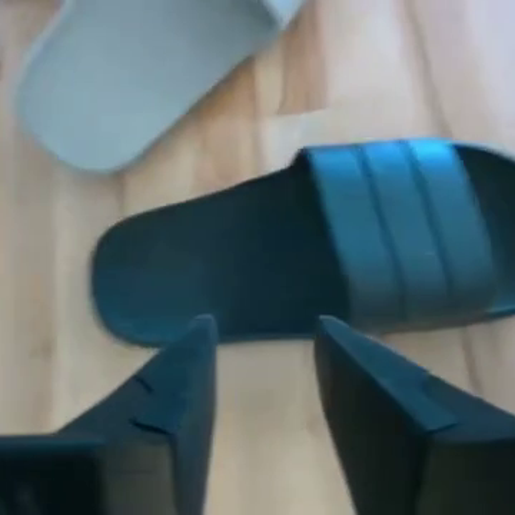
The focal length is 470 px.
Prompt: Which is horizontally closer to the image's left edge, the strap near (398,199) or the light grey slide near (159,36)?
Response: the light grey slide

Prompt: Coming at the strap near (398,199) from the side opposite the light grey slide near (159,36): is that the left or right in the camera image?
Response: right

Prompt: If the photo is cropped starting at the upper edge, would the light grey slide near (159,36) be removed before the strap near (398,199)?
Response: yes

